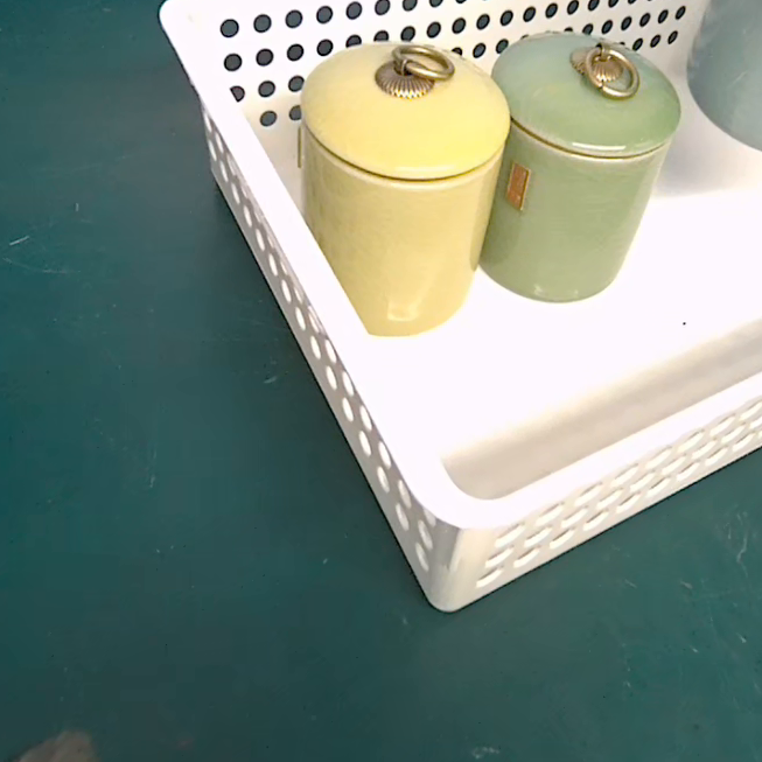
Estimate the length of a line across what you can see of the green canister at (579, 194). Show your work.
True span ~ 10.6 cm
Opposite edges: (573, 301), (590, 36)
Apparent span = sqrt((590 - 573)**2 + (301 - 36)**2) = 266 px
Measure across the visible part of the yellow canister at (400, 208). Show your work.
True span ~ 10.8 cm
Opposite edges: (396, 337), (407, 44)
Apparent span = sqrt((407 - 396)**2 + (337 - 44)**2) = 293 px
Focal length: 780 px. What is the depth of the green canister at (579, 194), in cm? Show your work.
Distance = focal length * true span / apparent span = 780 * 10.6 / 266 = 31.1 cm
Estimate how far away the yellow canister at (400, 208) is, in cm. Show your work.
Distance = focal length * true span / apparent span = 780 * 10.8 / 293 = 28.8 cm
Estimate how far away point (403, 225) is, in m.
0.28
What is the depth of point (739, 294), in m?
0.38
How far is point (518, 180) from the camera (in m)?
0.31
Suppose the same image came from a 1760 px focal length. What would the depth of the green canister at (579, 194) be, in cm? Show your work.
Distance = focal length * true span / apparent span = 1760 * 10.6 / 266 = 70.1 cm
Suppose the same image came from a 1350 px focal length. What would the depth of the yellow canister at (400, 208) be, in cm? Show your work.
Distance = focal length * true span / apparent span = 1350 * 10.8 / 293 = 49.8 cm
